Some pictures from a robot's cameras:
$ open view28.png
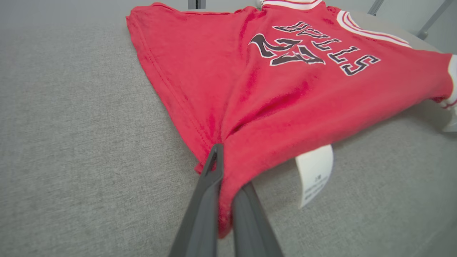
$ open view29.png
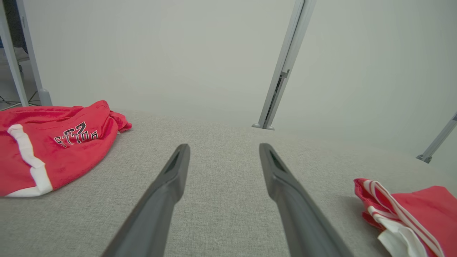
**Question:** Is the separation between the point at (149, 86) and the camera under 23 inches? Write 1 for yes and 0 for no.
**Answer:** 0

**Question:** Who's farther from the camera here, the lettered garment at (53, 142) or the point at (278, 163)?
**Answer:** The lettered garment at (53, 142)

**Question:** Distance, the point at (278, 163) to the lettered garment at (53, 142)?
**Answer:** 13.4 inches

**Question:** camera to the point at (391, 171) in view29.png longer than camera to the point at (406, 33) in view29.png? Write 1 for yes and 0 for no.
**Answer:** 0

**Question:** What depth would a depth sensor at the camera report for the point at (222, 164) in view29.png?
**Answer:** 11.8 inches

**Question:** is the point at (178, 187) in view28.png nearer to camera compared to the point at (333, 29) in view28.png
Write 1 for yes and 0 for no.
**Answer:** 1

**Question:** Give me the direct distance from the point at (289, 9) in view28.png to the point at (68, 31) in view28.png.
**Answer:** 14.8 inches

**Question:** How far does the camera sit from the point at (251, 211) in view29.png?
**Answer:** 9.0 inches

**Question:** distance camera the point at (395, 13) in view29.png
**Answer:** 25.0 inches

